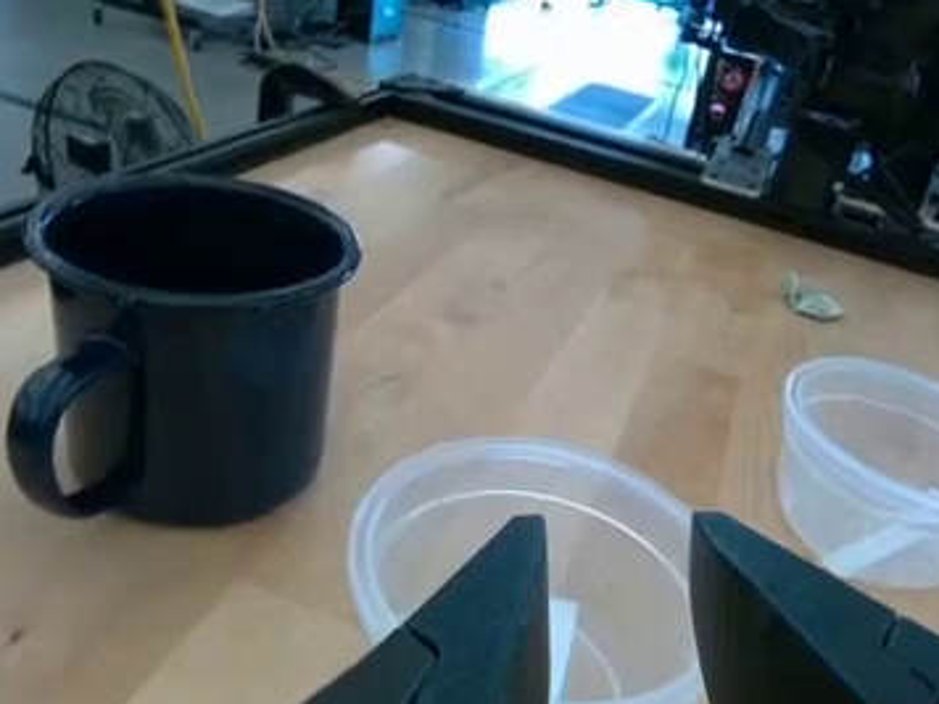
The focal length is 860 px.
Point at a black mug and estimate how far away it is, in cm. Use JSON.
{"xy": [196, 264], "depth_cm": 32.5}
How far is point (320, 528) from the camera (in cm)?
30.0
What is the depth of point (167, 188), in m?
0.31
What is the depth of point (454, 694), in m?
0.06
